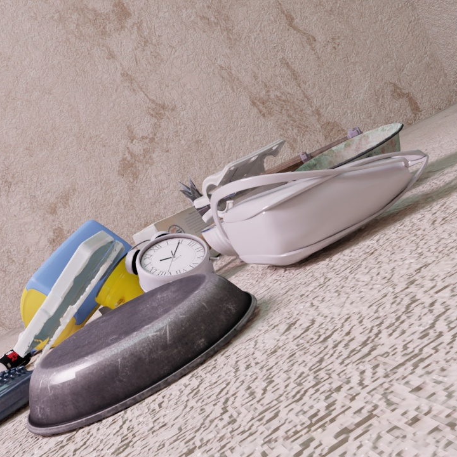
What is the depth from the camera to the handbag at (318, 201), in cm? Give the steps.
Edge pixels: (209, 201), (426, 164)
Real span across the line of sight ≈ 23.1 cm
Apparent span = sqrt((426 - 209)^2 + (201 - 164)^2) = 220 px
Focal length ≈ 580 px
Distance from the camera = focal length * real span / apparent span = 580 * 23.1 / 220 = 60.9 cm
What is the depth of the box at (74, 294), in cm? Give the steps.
Edge pixels: (110, 234), (21, 357)
Real span across the line of sight ≈ 19.9 cm
Apparent span = sqrt((110 - 21)^2 + (357 - 234)^2) = 152 px
Distance from the camera = focal length * real span / apparent span = 580 * 19.9 / 152 = 75.9 cm
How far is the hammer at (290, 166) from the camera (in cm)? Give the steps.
Edge pixels: (195, 209), (356, 127)
Real span across the line of sight ≈ 31.3 cm
Apparent span = sqrt((356 - 195)^2 + (209 - 127)^2) = 181 px
Distance from the camera = focal length * real span / apparent span = 580 * 31.3 / 181 = 100.3 cm
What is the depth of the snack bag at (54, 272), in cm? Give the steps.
Edge pixels: (27, 325), (117, 234)
Real span across the line of sight ≈ 20.5 cm
Apparent span = sqrt((117 - 27)^2 + (325 - 234)^2) = 128 px
Distance from the camera = focal length * real span / apparent span = 580 * 20.5 / 128 = 92.9 cm
